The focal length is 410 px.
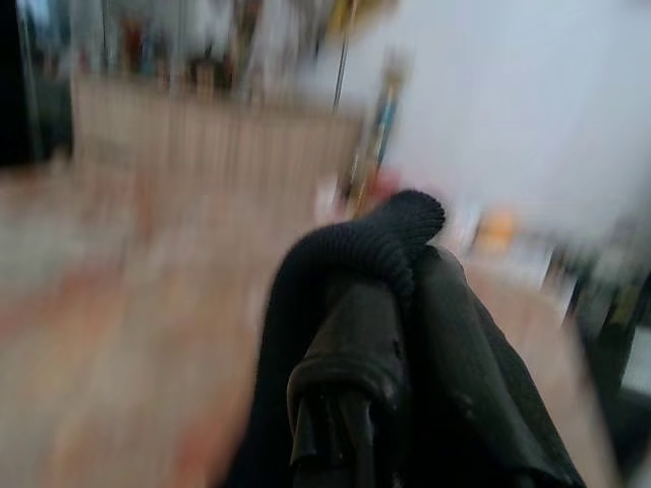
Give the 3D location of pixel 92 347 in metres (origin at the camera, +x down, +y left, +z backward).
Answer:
(0.092, 0.199, -0.346)

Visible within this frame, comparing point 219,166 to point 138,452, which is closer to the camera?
point 138,452

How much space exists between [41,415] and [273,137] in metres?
0.745

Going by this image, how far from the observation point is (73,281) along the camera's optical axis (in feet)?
1.430

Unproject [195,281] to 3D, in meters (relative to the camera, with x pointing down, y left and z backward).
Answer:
(0.049, 0.153, -0.480)

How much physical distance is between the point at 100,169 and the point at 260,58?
21.02 inches

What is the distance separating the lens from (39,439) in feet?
0.845

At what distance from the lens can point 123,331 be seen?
1.221ft

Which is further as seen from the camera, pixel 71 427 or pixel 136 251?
pixel 136 251

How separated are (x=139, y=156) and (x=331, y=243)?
0.945m

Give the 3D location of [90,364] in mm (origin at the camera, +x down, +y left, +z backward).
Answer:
(101, 190, -327)

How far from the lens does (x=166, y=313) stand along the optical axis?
0.410 m

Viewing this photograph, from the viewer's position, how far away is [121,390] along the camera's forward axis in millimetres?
307

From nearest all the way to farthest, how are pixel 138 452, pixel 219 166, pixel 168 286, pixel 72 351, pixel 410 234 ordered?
pixel 410 234 < pixel 138 452 < pixel 72 351 < pixel 168 286 < pixel 219 166

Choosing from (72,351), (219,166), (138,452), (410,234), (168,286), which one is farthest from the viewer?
(219,166)

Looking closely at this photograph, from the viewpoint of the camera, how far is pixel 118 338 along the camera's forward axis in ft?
1.192

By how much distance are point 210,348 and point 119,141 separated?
2.372 feet

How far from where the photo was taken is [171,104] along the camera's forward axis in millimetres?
848

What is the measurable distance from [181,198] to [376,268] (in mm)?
783

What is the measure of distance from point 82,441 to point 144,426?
3.7cm

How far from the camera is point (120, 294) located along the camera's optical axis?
0.429m

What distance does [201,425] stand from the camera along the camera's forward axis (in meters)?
0.290

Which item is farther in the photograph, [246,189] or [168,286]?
[246,189]
